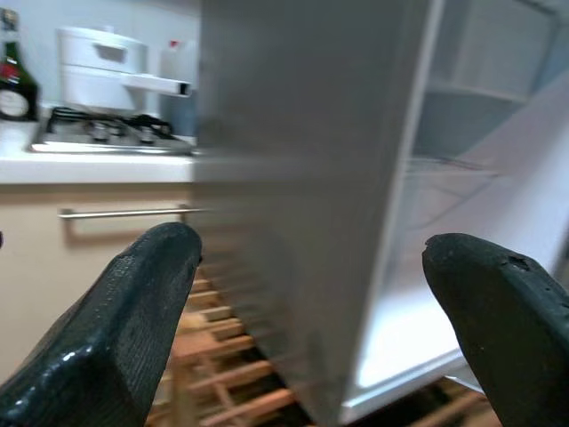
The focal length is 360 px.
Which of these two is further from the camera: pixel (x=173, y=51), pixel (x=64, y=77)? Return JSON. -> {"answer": "pixel (x=173, y=51)"}
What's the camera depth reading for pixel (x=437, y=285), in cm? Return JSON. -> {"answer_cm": 9.5}
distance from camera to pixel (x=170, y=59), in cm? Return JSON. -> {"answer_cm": 107.2}
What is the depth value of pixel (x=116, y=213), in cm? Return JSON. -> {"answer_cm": 61.0}
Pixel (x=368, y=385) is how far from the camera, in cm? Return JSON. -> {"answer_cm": 32.9}
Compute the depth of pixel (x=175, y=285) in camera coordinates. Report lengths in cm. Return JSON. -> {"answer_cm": 8.5}
